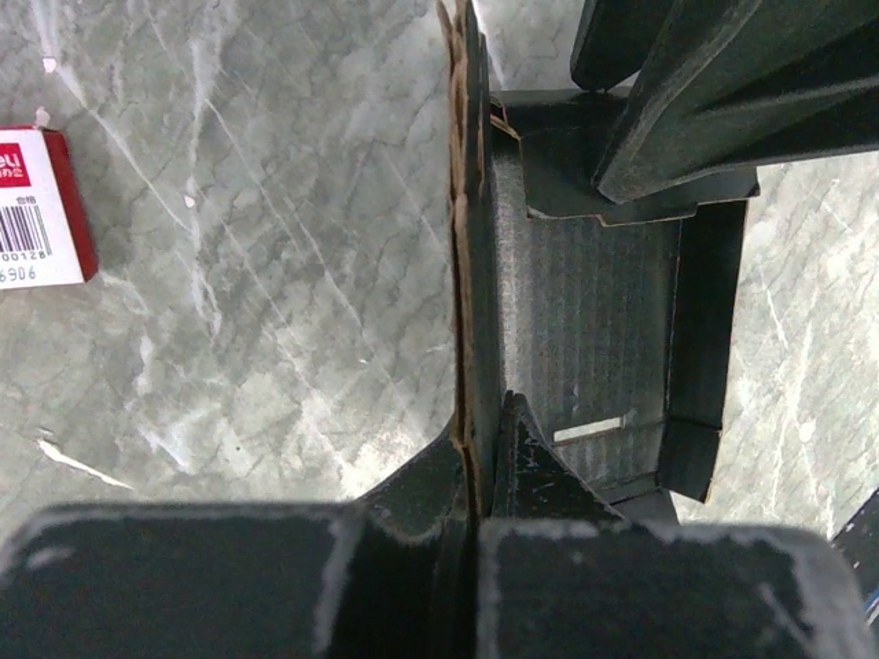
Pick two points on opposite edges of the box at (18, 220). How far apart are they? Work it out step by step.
Physical size ≈ 3.8 cm
Edges: (15, 128), (21, 287)
Size in the image = √((21 - 15)² + (287 - 128)²) = 159 px
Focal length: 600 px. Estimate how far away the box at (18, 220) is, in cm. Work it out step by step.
Depth = focal length · physical size / size in the image = 600 · 3.8 / 159 = 14.3 cm
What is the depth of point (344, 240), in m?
0.184
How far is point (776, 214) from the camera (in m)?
0.237
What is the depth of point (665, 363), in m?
0.224
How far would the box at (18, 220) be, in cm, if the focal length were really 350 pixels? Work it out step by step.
Depth = focal length · physical size / size in the image = 350 · 3.8 / 159 = 8.4 cm
